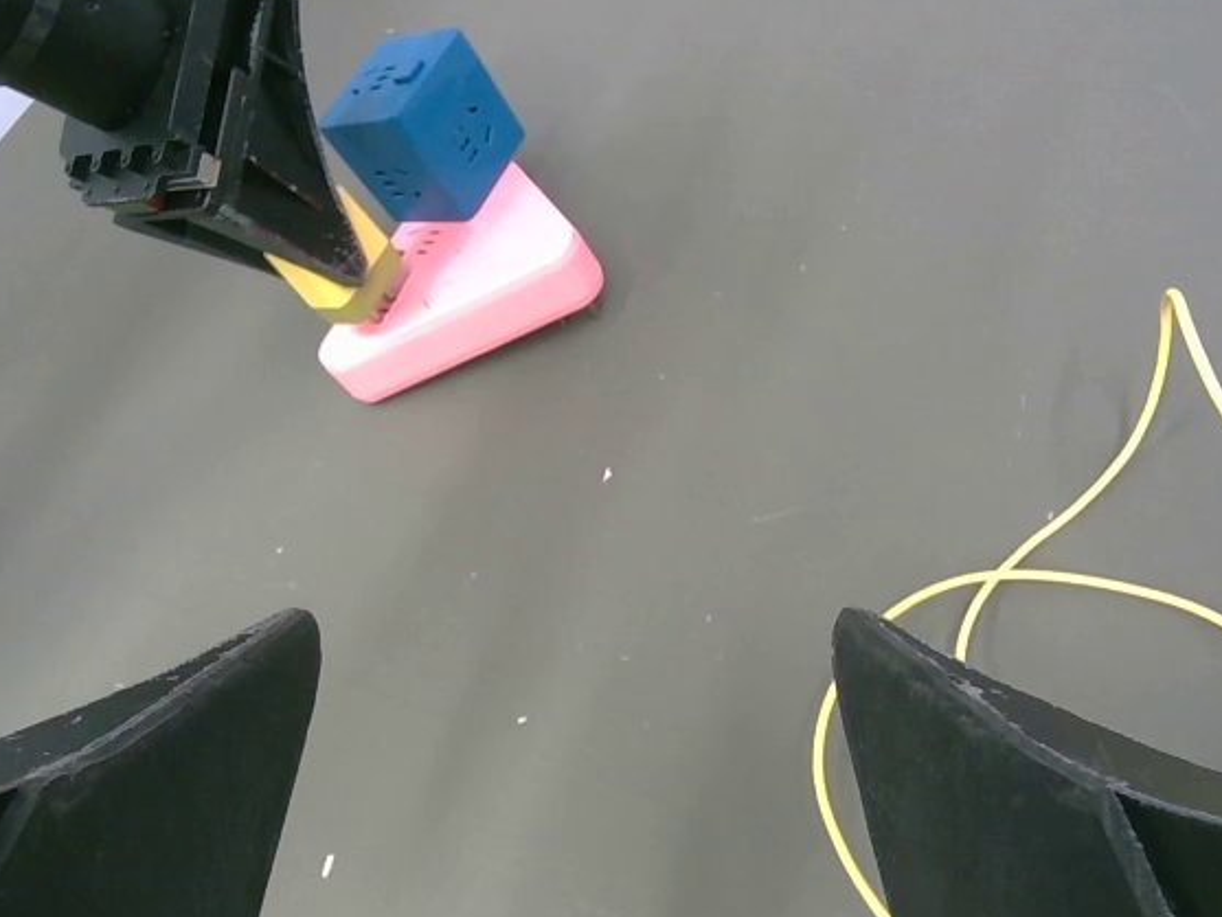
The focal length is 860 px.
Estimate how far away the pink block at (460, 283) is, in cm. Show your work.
Physical span ≈ 13.2 cm
Endpoints: (321, 361), (571, 223)
Span in the image = sqrt((571 - 321)^2 + (361 - 223)^2) = 286 px
Distance from the camera = focal length * physical span / span in the image = 860 * 13.2 / 286 = 39.7 cm
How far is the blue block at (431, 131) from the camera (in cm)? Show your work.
Physical span ≈ 8.5 cm
Endpoints: (369, 57), (486, 197)
Span in the image = sqrt((486 - 369)^2 + (197 - 57)^2) = 182 px
Distance from the camera = focal length * physical span / span in the image = 860 * 8.5 / 182 = 40.2 cm
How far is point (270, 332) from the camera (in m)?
0.465
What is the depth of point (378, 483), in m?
0.396
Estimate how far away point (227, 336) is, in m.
0.473
